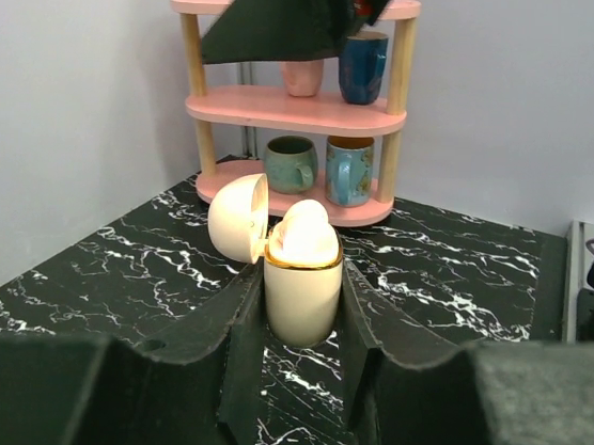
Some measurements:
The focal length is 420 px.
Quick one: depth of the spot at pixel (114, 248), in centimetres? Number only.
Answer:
71.2
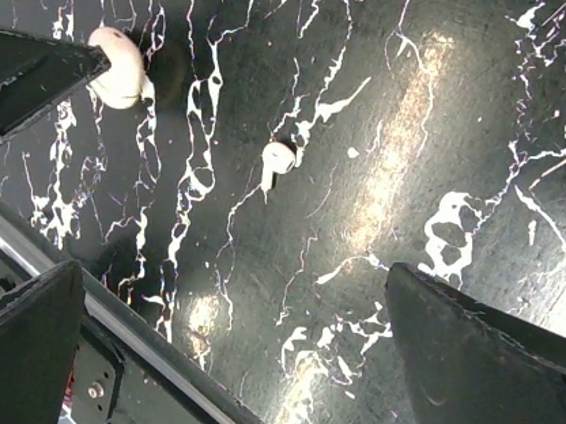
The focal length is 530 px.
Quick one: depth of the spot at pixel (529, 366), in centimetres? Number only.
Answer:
7.8
